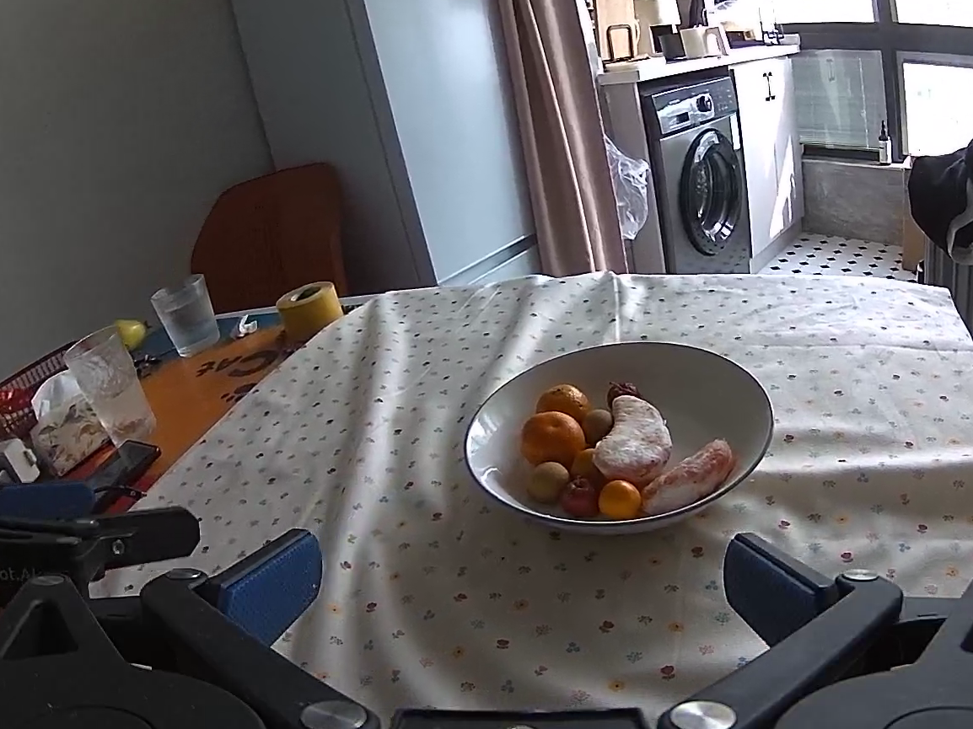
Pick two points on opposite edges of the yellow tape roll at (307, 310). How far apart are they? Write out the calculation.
Actual span ≈ 7.7 cm
Edges: (283, 321), (339, 301)
Span in the image = √((339 - 283)² + (321 - 301)²) = 59 px
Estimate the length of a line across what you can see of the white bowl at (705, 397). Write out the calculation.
Actual span ≈ 20.4 cm
Edges: (466, 461), (772, 417)
Span in the image = √((772 - 466)² + (461 - 417)²) = 309 px
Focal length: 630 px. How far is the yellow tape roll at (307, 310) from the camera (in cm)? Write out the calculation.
Depth = focal length × actual span / span in the image = 630 × 7.7 / 59 = 82.2 cm
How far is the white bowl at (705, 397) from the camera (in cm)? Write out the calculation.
Depth = focal length × actual span / span in the image = 630 × 20.4 / 309 = 41.6 cm
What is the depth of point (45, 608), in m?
0.068
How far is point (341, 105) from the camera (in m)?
1.202
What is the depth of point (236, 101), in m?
1.369
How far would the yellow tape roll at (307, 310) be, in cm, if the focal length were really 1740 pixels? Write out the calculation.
Depth = focal length × actual span / span in the image = 1740 × 7.7 / 59 = 227.1 cm
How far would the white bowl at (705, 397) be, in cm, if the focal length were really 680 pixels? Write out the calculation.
Depth = focal length × actual span / span in the image = 680 × 20.4 / 309 = 44.9 cm
